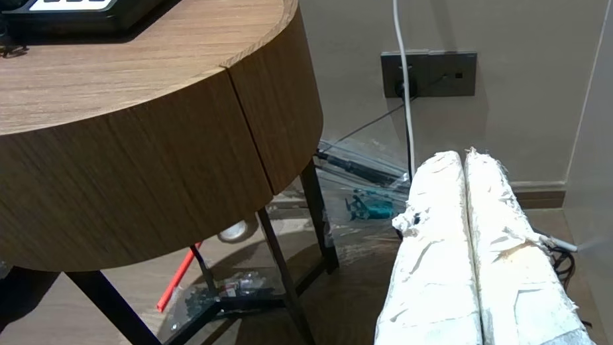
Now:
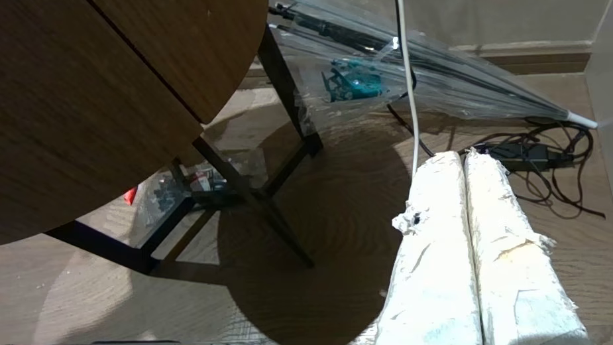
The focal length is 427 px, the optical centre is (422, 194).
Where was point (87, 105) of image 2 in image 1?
[216, 163]
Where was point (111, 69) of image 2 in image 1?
[236, 143]
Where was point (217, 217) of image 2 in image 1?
[237, 324]
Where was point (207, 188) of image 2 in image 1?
[234, 296]
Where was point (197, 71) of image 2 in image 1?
[279, 156]
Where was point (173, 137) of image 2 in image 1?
[255, 199]
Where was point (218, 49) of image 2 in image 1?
[293, 146]
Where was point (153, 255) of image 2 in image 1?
out of view
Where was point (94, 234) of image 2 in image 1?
[136, 321]
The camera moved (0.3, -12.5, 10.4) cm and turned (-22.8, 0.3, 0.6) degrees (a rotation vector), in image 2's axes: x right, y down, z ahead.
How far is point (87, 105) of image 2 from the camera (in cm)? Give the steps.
Match in image 1: (216, 163)
Lens distortion: small
With the camera's turn undone = (216, 163) rotated by (22.8, -0.3, -0.6) degrees = (187, -21)
Disparity in y = -21 - 105 = -126 px
Pixels from centre = -21 - 194 = -215 px
Depth = (focal length * move down - pixels from centre * move ahead) / disparity = (427 * (-12.5) - (-215) * 10.4) / (-126) = (-5337.5 - (-2236)) / (-126) = -3101.5 / (-126) = 24.6 cm
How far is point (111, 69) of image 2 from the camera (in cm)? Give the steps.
Match in image 1: (236, 143)
Lens distortion: small
With the camera's turn undone = (236, 143) rotated by (22.8, -0.3, -0.6) degrees = (205, -47)
Disparity in y = -47 - 69 = -116 px
Pixels from centre = -47 - 194 = -241 px
Depth = (focal length * move down - pixels from centre * move ahead) / disparity = (427 * (-12.5) - (-241) * 10.4) / (-116) = (-5337.5 - (-2506.4)) / (-116) = -2831.1 / (-116) = 24.4 cm
